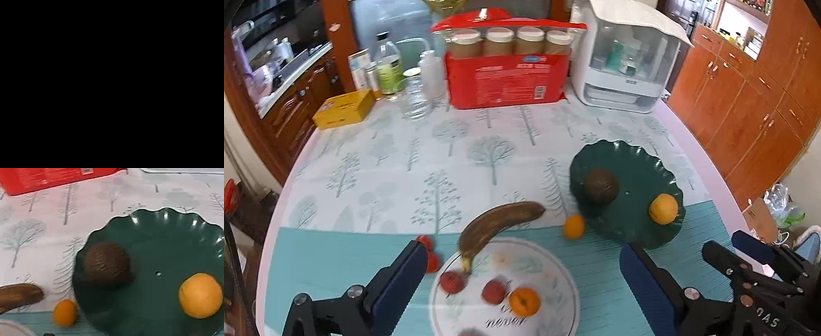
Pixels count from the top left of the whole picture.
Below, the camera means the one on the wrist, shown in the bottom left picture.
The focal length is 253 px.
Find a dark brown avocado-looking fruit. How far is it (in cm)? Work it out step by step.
Location: (107, 264)
Endpoints: (83, 267), (130, 262)
Apparent span = √((130 - 83)² + (267 - 262)²) = 47 px
Physical span ≈ 6.0 cm
Depth = focal length × physical span / apparent span = 253 × 6.0 / 47 = 32.3 cm
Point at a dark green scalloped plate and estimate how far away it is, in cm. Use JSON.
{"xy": [206, 240], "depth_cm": 36.8}
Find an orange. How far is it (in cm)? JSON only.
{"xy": [201, 295], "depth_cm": 27.6}
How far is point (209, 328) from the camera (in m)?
0.275
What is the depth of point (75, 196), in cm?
51.2
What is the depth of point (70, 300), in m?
0.351
